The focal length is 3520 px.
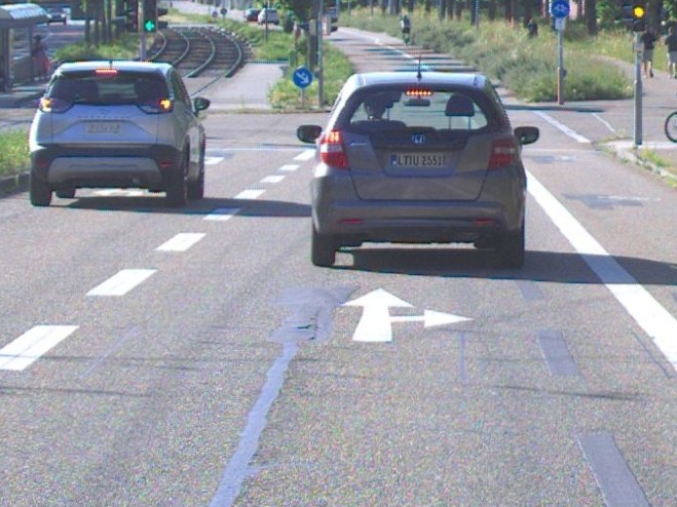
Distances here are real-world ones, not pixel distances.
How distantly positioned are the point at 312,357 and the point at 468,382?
4.76ft

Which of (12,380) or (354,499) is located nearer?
(354,499)

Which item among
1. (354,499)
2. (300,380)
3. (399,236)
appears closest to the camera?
(354,499)

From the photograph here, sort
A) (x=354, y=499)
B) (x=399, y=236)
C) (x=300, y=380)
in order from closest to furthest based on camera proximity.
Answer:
(x=354, y=499) < (x=300, y=380) < (x=399, y=236)

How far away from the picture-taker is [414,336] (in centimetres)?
1990

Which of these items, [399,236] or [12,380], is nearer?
[12,380]

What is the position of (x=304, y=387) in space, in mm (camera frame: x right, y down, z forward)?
(-158, 624, 16552)

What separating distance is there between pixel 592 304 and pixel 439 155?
392 centimetres

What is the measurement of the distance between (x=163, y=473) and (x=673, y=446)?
88.8 inches

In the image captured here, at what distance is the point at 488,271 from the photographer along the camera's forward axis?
86.4 ft

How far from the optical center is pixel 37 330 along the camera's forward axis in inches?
773

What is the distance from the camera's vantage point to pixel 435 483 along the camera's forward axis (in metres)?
12.7

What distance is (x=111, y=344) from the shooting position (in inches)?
748

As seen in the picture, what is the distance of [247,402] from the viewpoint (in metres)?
15.8

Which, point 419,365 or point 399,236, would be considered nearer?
point 419,365

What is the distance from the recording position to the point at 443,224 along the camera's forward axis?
26267mm

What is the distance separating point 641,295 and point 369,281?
6.90 ft

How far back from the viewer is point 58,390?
53.9 feet

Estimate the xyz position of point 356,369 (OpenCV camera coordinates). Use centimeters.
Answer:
(9, 57, 1753)

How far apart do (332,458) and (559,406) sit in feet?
8.17

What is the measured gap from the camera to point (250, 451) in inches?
545

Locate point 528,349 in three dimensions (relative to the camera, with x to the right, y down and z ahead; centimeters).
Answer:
(103, 51, 1901)

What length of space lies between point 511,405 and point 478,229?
1067 cm
